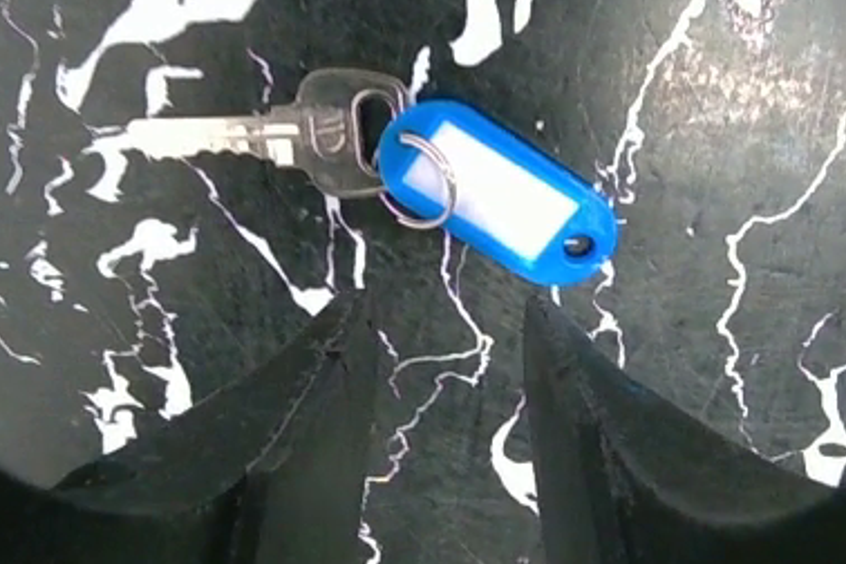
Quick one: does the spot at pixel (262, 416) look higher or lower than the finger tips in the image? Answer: lower
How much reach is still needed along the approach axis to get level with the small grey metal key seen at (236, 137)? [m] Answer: 0.033 meters
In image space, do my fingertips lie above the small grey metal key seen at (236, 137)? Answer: no
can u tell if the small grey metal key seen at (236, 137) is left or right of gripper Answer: left
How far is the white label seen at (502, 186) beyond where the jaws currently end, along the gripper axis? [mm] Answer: 21 millimeters
